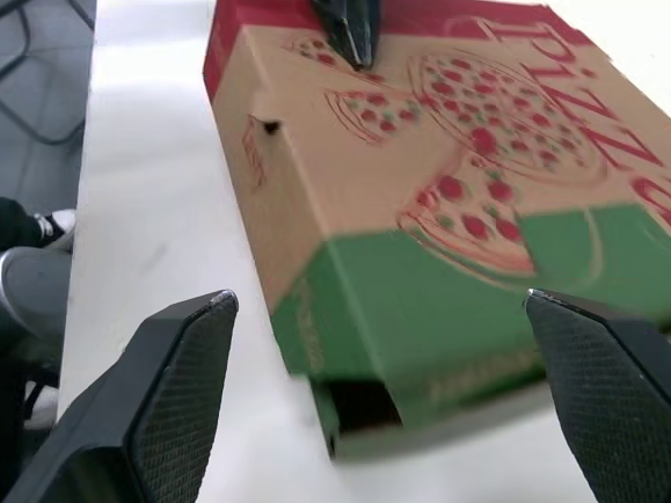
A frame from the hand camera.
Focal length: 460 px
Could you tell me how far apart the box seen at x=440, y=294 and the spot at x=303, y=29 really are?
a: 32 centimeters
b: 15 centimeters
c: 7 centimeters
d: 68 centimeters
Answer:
b: 15 centimeters
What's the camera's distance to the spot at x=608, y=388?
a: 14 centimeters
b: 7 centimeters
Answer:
b: 7 centimeters
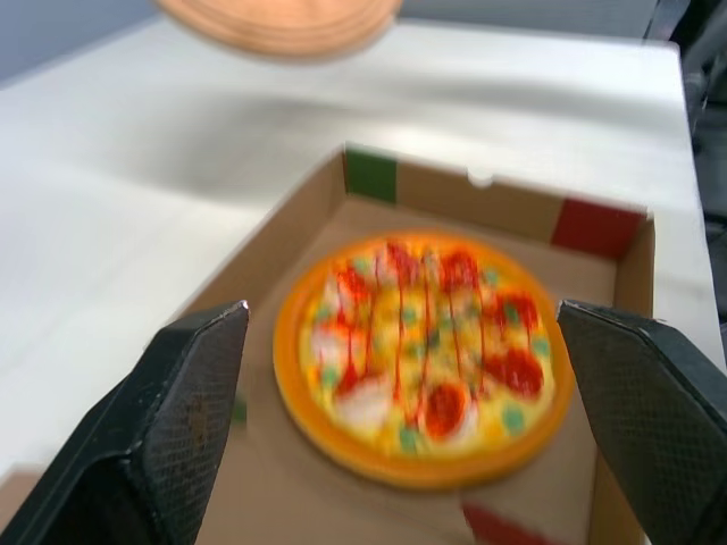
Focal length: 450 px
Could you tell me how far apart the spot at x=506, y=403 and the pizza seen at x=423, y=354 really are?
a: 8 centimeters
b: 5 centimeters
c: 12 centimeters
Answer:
b: 5 centimeters
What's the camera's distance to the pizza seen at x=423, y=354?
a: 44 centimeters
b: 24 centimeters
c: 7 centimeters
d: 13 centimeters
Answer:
b: 24 centimeters
